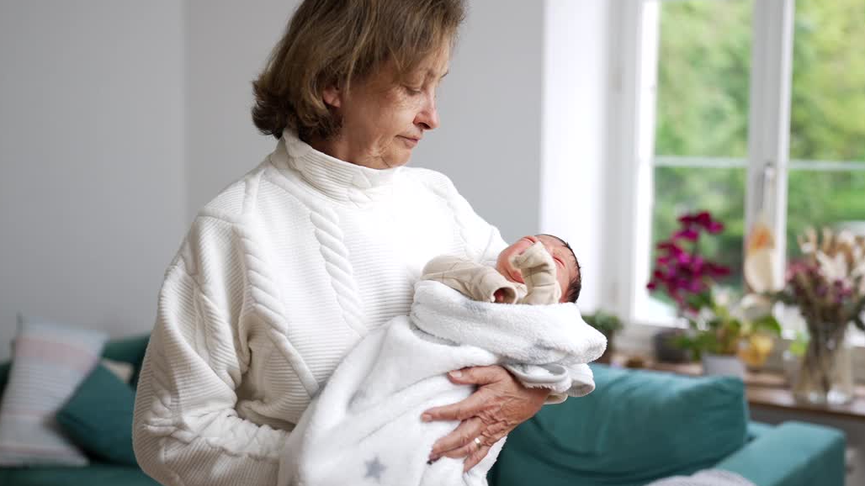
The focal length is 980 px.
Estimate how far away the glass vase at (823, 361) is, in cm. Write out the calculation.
Endpoints: (811, 327), (811, 404)
Real span ≈ 23.7 cm
Apparent span = 404 − 327 = 77 px
Distance from the camera = focal length × real span ÷ apparent span = 980 × 23.7 ÷ 77 = 301.6 cm
